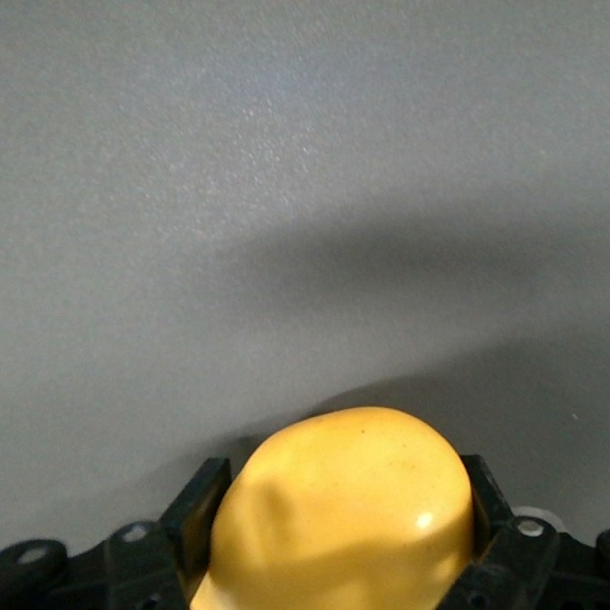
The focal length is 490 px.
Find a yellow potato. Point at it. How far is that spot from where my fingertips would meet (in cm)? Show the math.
Where the fingertips would meet: at (346, 496), depth ~ 16.4 cm
Yellow potato: at (350, 510), depth ~ 12.4 cm
Forward = object depth - fingertip depth = 12.4 - 16.4 = -4.0 cm
Right of the fingertips ~ 0.3 cm
Down from the fingertips ~ -1.2 cm
Straight-line distance = sqrt(forward**2 + right**2 + down**2) = sqrt((-4.0)**2 + 0.3**2 + (-1.2)**2) = 4.2 cm
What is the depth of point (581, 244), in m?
0.160
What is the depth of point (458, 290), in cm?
16.1
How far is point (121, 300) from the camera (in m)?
0.157
